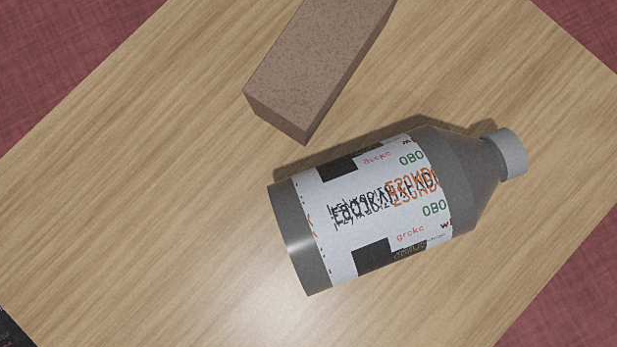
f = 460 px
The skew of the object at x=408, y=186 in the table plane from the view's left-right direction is 21 degrees.
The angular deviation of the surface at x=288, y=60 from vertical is 90 degrees.
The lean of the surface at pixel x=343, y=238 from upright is 77 degrees.
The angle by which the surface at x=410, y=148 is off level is 43 degrees.
